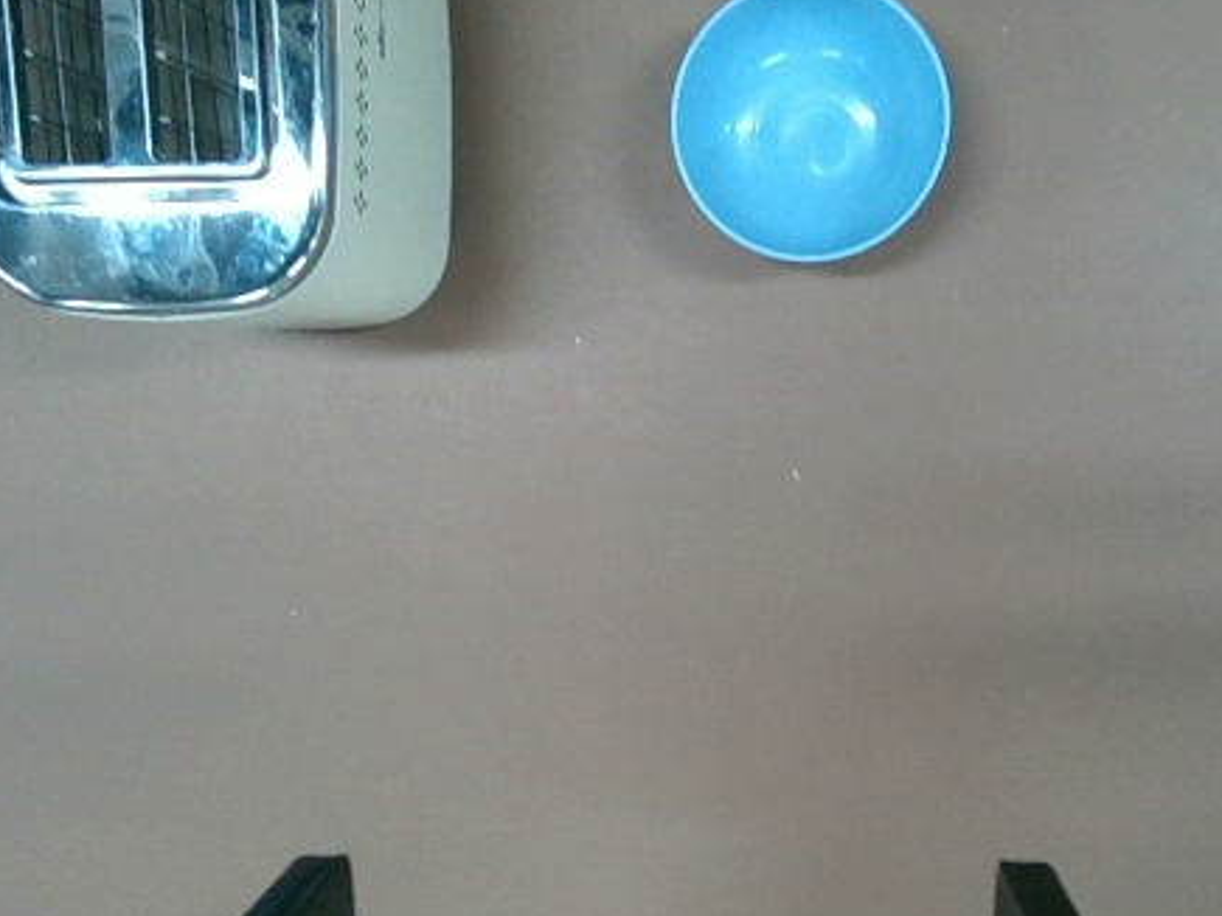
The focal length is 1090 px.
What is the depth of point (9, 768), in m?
0.630
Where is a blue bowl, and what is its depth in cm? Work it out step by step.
Location: (810, 102)
Edges: (710, 218), (912, 15)
Apparent span = √((912 - 710)² + (218 - 15)²) = 286 px
Real span ≈ 13.8 cm
Depth = focal length · real span / apparent span = 1090 · 13.8 / 286 = 52.6 cm
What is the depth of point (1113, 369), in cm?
58.0
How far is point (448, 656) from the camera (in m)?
0.613
